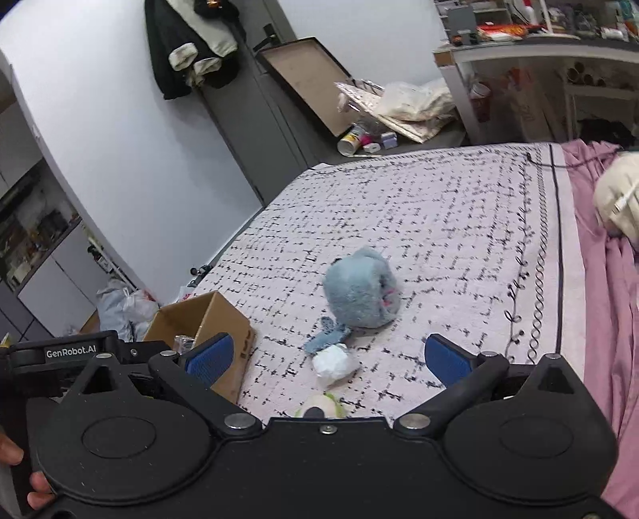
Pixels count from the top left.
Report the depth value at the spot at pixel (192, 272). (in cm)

152

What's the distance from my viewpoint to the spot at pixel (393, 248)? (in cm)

43

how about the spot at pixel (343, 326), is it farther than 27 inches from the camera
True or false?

False

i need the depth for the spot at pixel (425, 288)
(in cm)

34

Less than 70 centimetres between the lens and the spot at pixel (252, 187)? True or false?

False

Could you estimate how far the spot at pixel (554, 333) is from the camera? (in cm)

23

